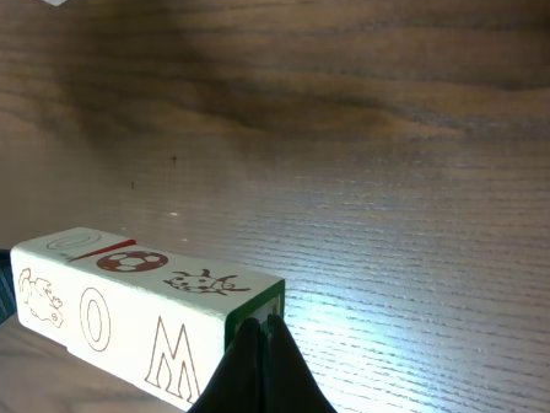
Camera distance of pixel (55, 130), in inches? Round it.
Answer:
11 inches.
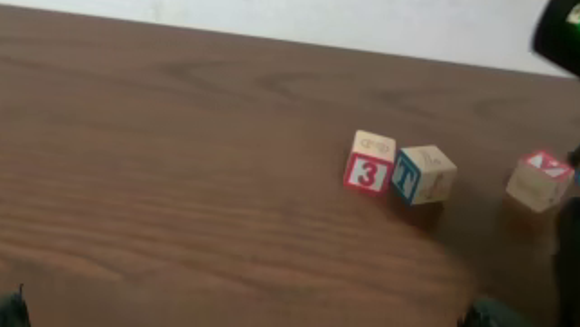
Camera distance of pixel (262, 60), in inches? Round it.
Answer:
22 inches.
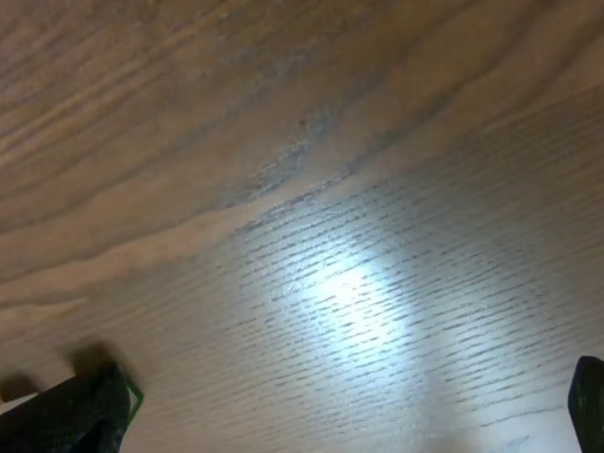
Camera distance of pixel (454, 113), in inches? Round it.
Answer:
7 inches.
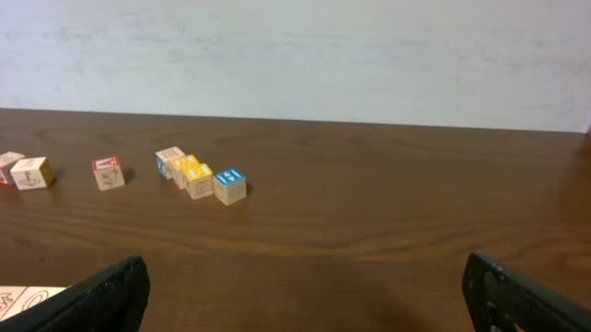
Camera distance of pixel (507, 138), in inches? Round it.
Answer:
23 inches.
